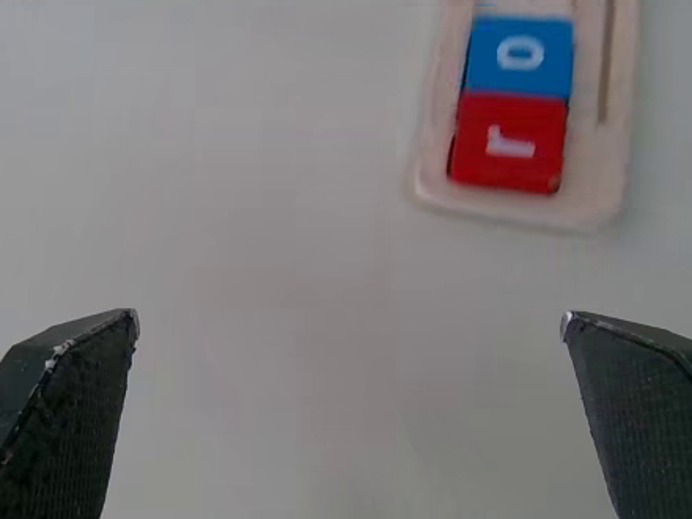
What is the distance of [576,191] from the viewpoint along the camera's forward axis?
0.182m

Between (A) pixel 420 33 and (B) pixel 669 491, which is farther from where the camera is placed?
(A) pixel 420 33

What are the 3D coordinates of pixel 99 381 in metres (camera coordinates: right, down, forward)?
(-0.033, 0.016, 0.080)

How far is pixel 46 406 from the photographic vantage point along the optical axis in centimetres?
6.4

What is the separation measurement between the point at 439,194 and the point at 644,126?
0.211ft

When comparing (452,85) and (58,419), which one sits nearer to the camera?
(58,419)

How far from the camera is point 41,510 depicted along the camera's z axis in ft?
0.202

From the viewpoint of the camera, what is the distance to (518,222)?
0.584ft

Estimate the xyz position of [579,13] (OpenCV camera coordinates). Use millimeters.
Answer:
(77, -81, 213)

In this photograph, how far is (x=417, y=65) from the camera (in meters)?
0.204

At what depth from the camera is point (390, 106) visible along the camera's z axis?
197mm

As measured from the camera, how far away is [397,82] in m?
0.201

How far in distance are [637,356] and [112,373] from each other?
0.233ft

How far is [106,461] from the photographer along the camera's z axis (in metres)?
0.081

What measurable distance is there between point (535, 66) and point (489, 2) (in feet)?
0.109

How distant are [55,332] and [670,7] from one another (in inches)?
8.37

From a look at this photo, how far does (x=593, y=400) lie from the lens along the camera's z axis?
0.095 meters

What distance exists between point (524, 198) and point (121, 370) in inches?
5.07

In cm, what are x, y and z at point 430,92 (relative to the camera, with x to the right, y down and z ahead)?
(2.6, -5.2, 19.9)

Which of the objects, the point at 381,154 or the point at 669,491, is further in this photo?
the point at 381,154

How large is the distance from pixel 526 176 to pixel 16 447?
15.6 centimetres
